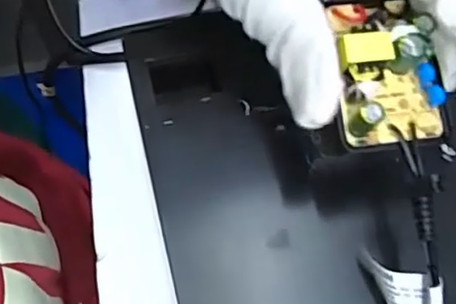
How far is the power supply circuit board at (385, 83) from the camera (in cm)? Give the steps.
Endpoints: (386, 1), (385, 148)
Real size ≈ 5.0 cm
Size in the image = sqrt((386 - 385)^2 + (148 - 1)^2) = 147 px
Focal length ≈ 610 px
Depth = focal length * real size / size in the image = 610 * 5.0 / 147 = 20.7 cm
